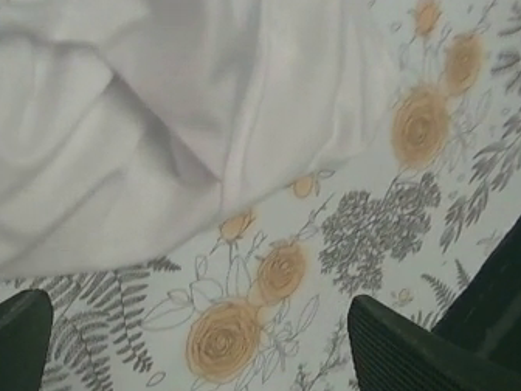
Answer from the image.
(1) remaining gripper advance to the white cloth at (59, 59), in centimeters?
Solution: about 9.8 cm
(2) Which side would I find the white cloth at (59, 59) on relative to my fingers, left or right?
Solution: left
